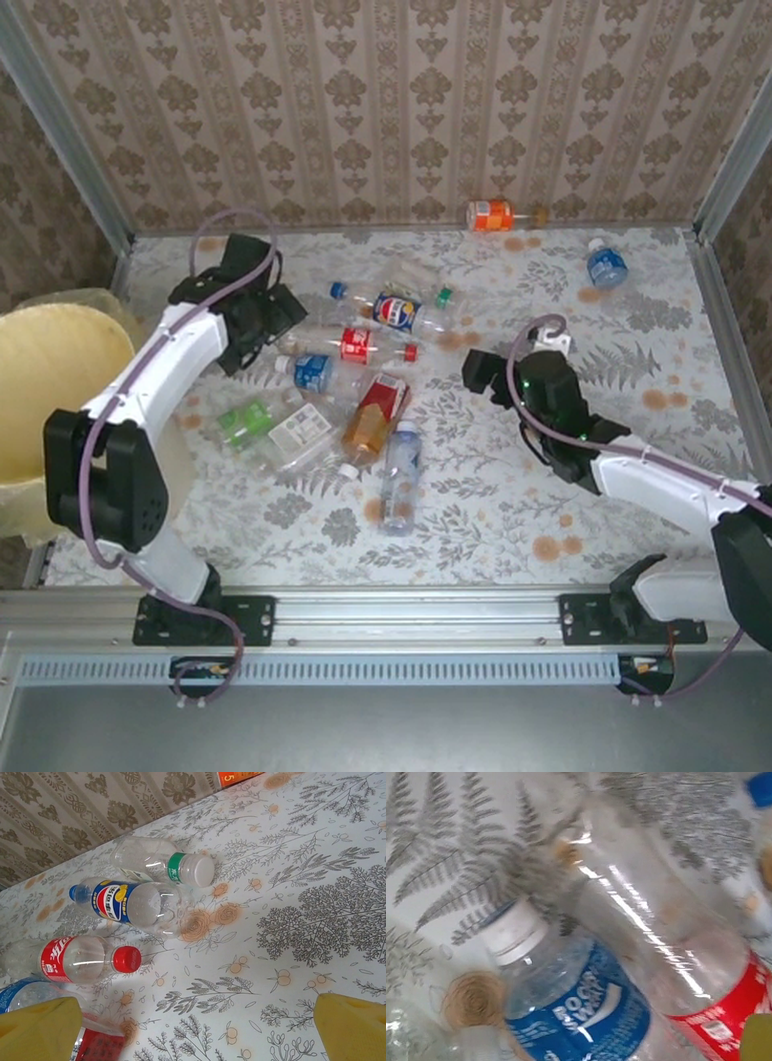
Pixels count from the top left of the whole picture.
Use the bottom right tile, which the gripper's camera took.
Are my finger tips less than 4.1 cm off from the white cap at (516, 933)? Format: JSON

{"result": false}

